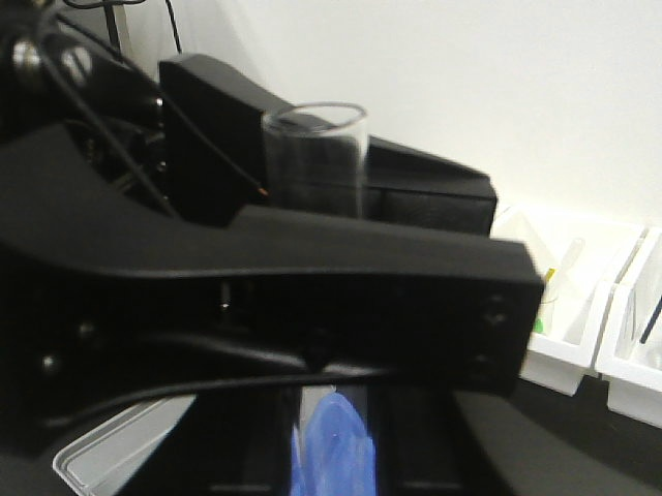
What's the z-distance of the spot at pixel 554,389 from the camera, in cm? about 50.4 cm
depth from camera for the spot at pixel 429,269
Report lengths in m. about 0.075 m
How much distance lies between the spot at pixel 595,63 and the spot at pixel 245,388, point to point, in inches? about 25.3 in
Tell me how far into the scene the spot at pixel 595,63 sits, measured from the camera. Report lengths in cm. about 58.9 cm
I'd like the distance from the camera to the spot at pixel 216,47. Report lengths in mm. about 961 mm
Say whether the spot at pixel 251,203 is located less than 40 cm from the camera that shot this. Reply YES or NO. YES
